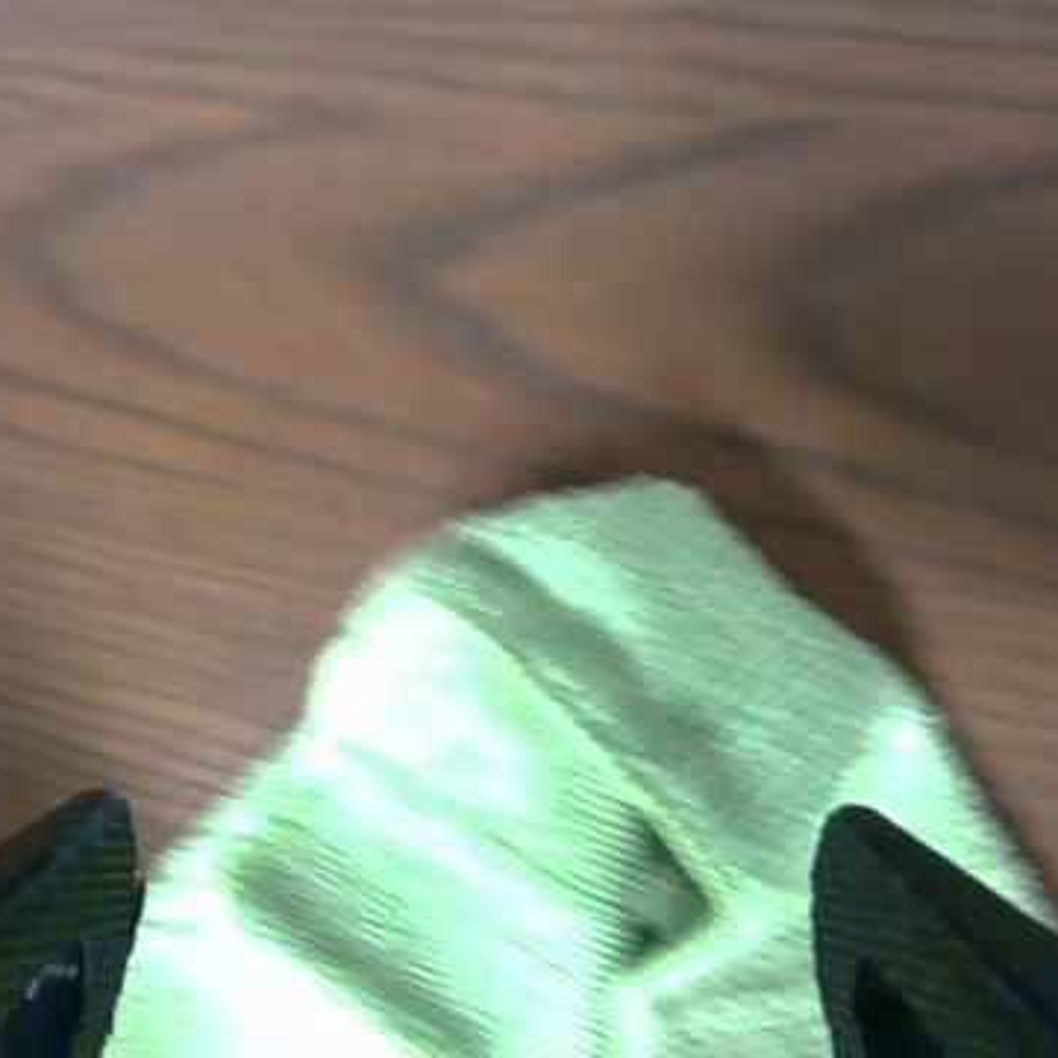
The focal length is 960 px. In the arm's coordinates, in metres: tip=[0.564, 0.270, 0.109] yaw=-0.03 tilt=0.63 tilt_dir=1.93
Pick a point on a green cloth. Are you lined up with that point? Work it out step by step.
Green cloth: pixel (495, 877)
Spot straight below the gripper: (589, 785)
Error right in the image ~ -0.018 m
Error up in the image ~ -0.019 m
Image right, in the arm's axes = (cos(yaw), sin(yaw)) = (cos(-0.03), sin(-0.03)) = (1.000, -0.030)
Image up, in the arm's axes = (-sin(yaw), cos(yaw)) = (0.030, 1.000)
Move = error right * image right + error up * image up = -0.018 * (1.000, -0.030) + (-0.019) * (0.030, 1.000) = (-0.019, -0.018) m
Target = tip + move = (0.564, 0.270) + (-0.019, -0.018) = (0.545, 0.252) m
Length of the move = sqrt((-0.019)**2 + (-0.018)**2) = 0.026 m
Lined up (within 0.02 m)? 0.026 >= 0.02, so no
